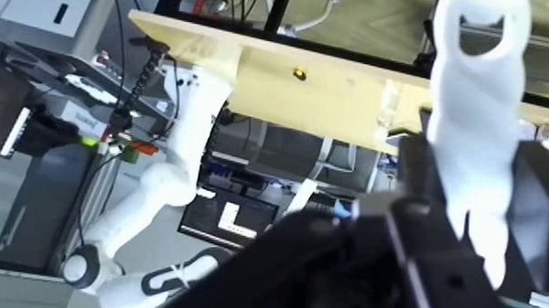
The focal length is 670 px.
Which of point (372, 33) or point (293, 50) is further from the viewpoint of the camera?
point (372, 33)

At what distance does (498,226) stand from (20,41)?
2.56 meters

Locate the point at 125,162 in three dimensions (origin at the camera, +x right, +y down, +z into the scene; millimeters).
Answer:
(-968, 47, 4600)

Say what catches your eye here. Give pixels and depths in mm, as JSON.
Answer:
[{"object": "long white handle", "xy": [477, 107], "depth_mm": 159}]

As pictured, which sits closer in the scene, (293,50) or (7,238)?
(293,50)

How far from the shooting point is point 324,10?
3044 millimetres

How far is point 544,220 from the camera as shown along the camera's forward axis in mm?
135

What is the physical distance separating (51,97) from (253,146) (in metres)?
1.10

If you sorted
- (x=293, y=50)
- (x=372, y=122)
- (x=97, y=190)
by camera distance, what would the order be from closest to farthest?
(x=293, y=50) < (x=372, y=122) < (x=97, y=190)

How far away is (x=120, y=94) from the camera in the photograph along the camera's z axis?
8.803 ft

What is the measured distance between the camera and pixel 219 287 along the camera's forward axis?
0.11 meters

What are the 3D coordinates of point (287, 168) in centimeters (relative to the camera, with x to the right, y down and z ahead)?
(8.0, 7.9, 377.8)

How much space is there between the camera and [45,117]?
12.431ft

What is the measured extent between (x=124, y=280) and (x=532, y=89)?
2.01 metres

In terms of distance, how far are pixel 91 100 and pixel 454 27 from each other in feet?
10.30

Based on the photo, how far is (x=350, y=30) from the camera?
10.808 ft

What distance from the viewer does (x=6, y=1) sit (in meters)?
2.50

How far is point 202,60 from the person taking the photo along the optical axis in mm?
1900
